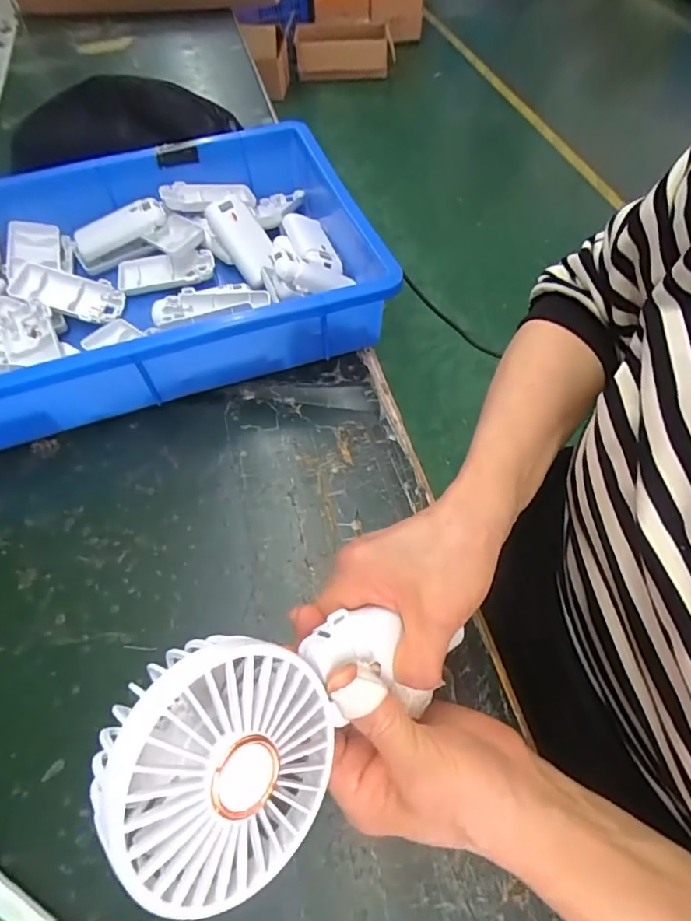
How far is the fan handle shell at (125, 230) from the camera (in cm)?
51.5
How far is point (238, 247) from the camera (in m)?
0.487
